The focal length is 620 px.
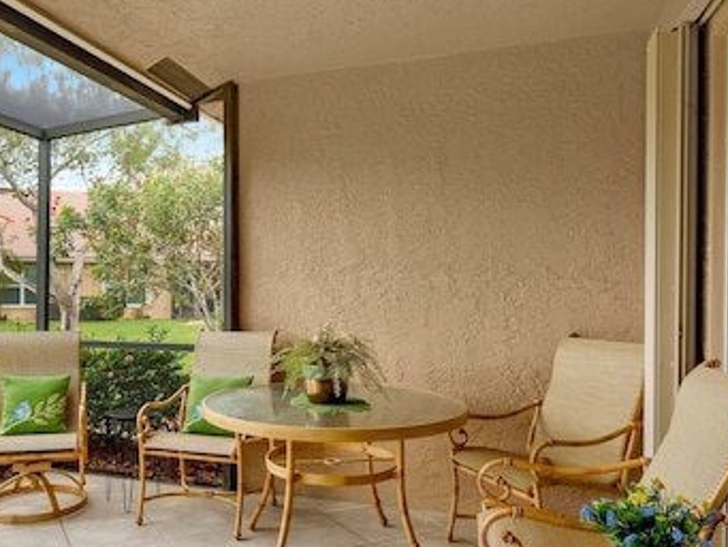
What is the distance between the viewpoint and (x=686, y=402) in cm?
240

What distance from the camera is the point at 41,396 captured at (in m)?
3.41

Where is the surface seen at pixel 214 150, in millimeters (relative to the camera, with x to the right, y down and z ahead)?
(-1089, -880, 4378)

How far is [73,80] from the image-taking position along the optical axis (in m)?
3.70

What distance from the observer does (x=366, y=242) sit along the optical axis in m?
3.89

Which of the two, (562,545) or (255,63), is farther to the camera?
(255,63)

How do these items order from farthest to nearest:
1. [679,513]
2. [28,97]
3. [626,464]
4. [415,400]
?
[28,97]
[415,400]
[626,464]
[679,513]

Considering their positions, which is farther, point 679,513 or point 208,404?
point 208,404

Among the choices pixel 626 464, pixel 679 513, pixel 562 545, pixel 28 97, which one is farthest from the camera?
pixel 28 97

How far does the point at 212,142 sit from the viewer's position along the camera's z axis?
4.38 m

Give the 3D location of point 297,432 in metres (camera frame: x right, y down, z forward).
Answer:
(-0.28, 0.65, 2.49)

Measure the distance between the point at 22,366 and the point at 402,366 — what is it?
2.37 metres

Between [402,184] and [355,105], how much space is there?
0.57m

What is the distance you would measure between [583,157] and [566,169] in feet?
0.34

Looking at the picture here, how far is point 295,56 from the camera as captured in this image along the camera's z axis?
3673 mm

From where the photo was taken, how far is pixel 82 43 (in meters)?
3.11

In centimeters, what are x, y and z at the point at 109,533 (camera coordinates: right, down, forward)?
(-135, 139, 305)

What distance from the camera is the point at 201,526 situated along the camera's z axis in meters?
3.24

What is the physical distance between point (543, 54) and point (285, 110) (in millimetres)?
1494

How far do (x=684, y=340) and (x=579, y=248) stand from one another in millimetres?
990

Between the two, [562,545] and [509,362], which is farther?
[509,362]

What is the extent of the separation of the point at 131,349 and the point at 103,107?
5.61ft

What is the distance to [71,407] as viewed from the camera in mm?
3542
